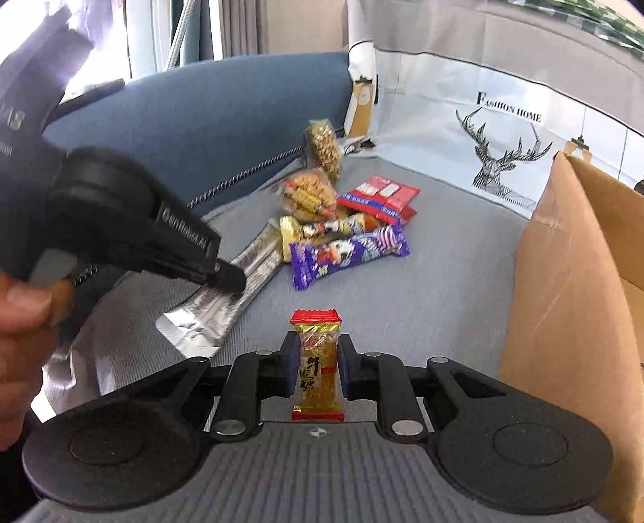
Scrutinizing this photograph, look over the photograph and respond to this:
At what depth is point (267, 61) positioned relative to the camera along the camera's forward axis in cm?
35.5

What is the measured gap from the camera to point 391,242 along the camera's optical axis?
0.277 meters

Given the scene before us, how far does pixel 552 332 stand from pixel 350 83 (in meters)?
0.497

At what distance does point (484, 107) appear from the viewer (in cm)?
43.6

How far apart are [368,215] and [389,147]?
0.961ft

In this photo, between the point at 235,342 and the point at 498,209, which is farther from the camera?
the point at 498,209

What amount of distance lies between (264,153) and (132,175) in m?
0.300

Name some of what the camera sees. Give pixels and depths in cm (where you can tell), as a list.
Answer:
- silver foil packet (226,298)
- blue backrest (201,121): 26.1 cm
- grey cushion (423,306): 24.0 cm
- gold-wrapped candy (318,362): 12.1 cm

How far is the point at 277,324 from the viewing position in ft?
0.733

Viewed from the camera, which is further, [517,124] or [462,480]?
[517,124]

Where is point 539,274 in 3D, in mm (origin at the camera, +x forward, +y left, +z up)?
(188, -171, -4)

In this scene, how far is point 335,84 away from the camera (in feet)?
1.421

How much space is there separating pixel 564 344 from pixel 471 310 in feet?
0.421

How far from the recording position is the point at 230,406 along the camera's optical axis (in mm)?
65

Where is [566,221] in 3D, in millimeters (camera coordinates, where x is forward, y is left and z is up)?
(156, -174, 34)

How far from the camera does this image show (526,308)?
0.193m

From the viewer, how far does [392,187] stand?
1.144 ft

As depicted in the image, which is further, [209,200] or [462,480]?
[209,200]
